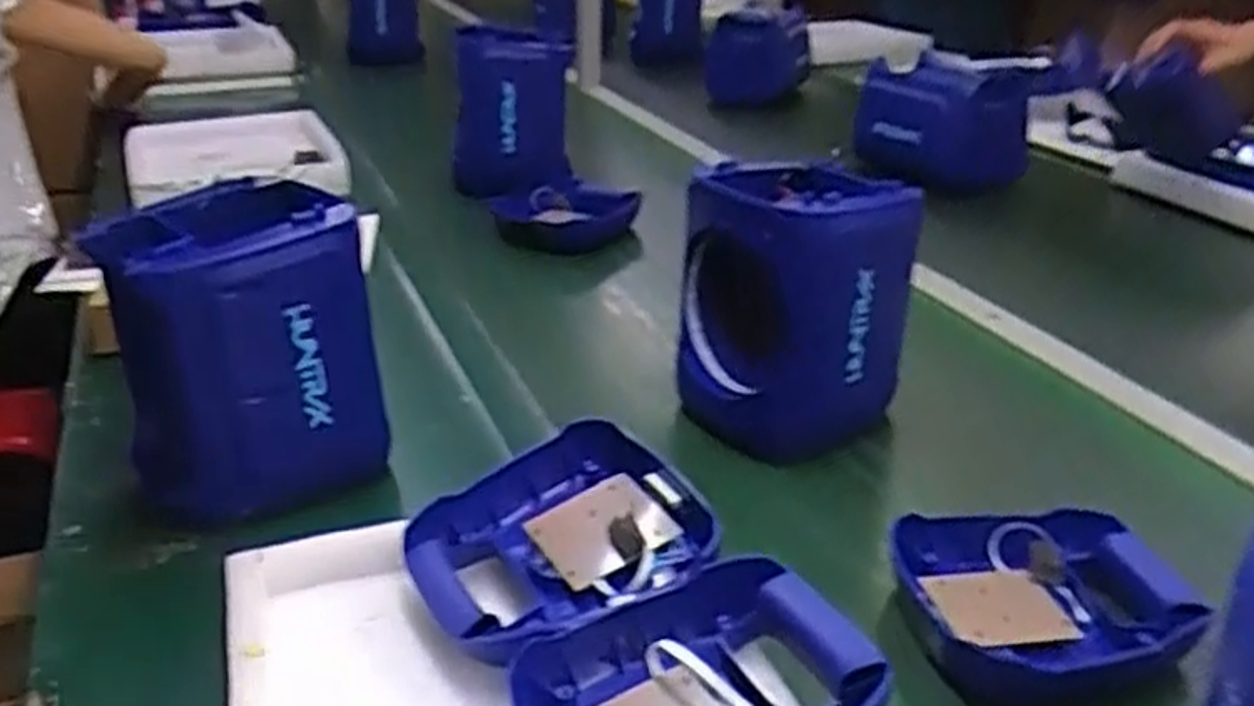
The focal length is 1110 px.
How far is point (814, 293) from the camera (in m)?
0.911
